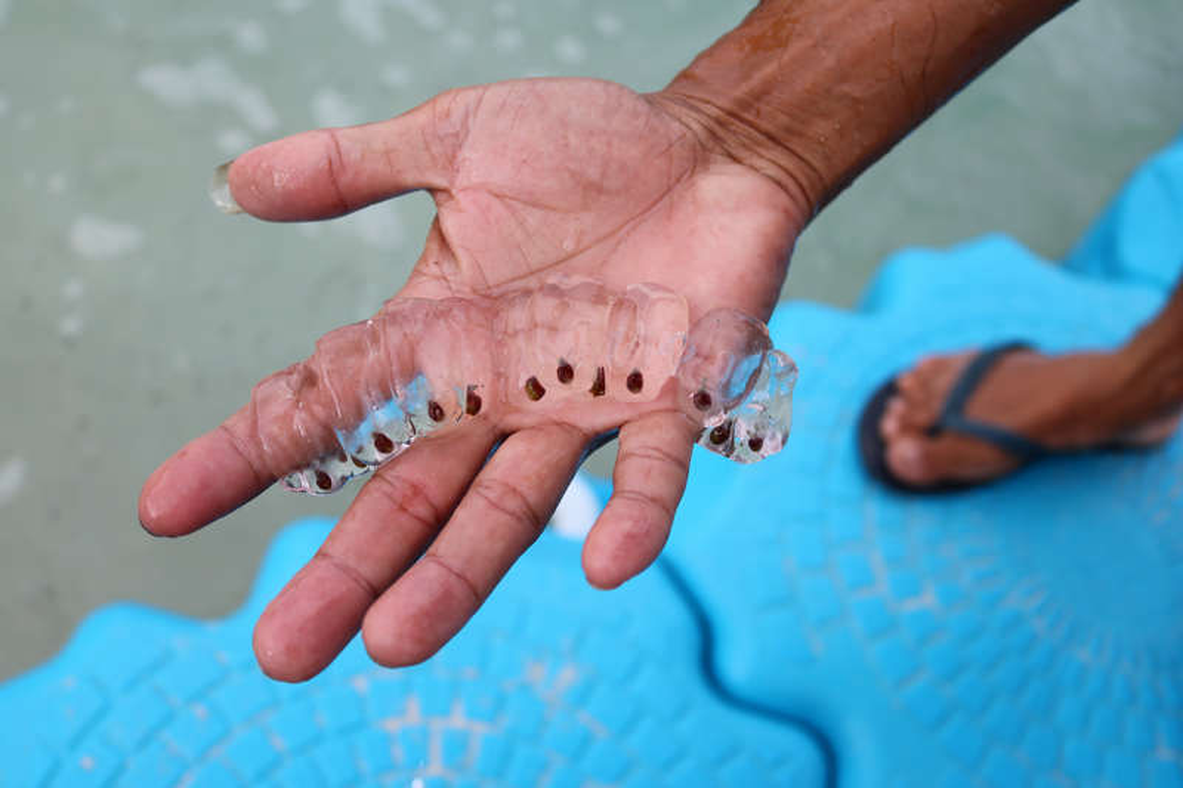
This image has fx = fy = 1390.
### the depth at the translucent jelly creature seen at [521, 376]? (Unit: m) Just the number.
0.356

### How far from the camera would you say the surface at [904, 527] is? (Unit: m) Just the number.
0.477

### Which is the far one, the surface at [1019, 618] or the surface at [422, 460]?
surface at [1019, 618]

